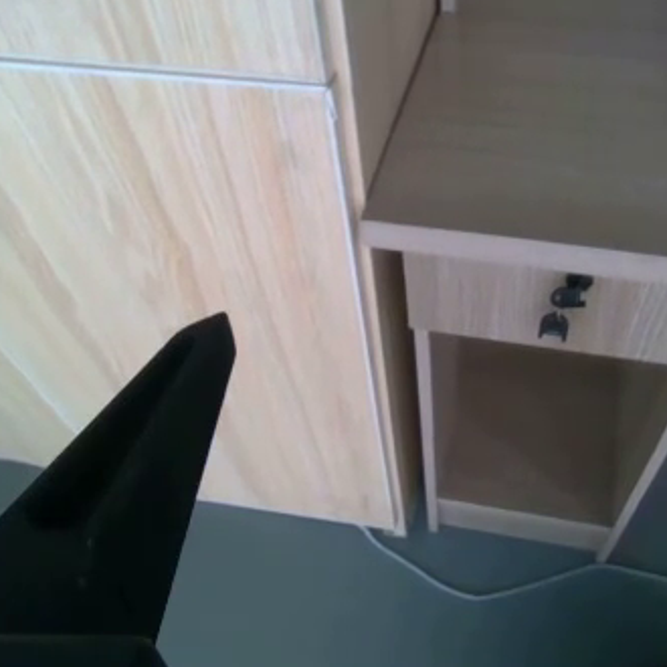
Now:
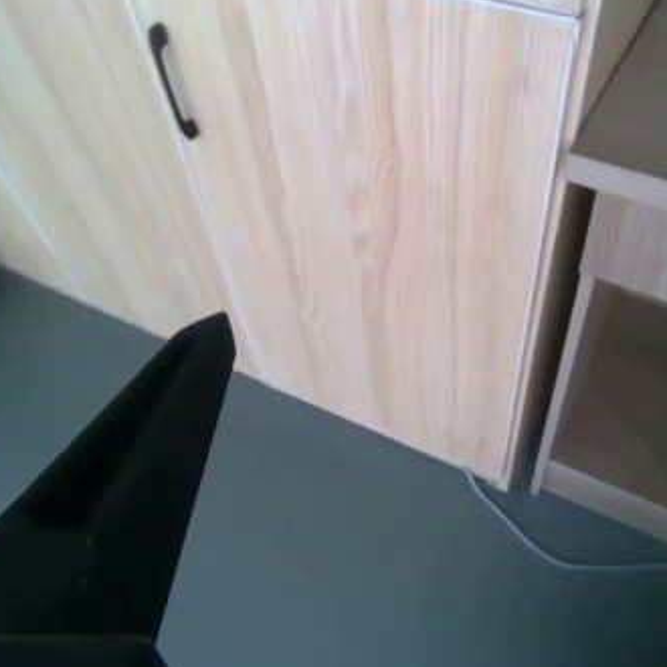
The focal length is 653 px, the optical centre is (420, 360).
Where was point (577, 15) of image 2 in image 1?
[325, 82]
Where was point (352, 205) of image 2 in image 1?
[151, 302]
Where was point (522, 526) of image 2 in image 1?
[428, 568]
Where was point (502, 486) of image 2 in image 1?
[399, 532]
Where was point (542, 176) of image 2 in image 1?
[341, 246]
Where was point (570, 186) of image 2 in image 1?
[375, 251]
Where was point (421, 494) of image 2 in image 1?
[318, 560]
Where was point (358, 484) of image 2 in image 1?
[250, 566]
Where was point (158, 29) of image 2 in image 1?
out of view
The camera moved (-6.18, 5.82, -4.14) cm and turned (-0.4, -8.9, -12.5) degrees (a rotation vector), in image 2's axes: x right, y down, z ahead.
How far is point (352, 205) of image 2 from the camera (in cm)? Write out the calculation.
In image 1: (151, 302)
Lens distortion: small
Corrected for the turn = (151, 302) rotated by (0.4, 8.9, 12.5) degrees = (281, 257)
Disparity in x = 281 - 352 = -71 px
Pixels from centre = 281 - 420 = -139 px
Depth = (focal length * move right - pixels from centre * move ahead) / disparity = (653 * (-6.18) - (-139) * (-4.14)) / (-71) = (-4035.54 - 575.46) / (-71) = -4611 / (-71) = 64.9 cm
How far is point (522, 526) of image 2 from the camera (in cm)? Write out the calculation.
In image 1: (428, 568)
Lens distortion: small
Corrected for the turn = (428, 568) rotated by (0.4, 8.9, 12.5) degrees = (484, 573)
Disparity in y = 573 - 526 = 47 px
Pixels from centre = 573 - 360 = 213 px
Depth = (focal length * move down - pixels from centre * move ahead) / disparity = (653 * 5.82 - 213 * (-4.14)) / 47 = (3800.46 - (-881.82)) / 47 = 4682.28 / 47 = 99.6 cm
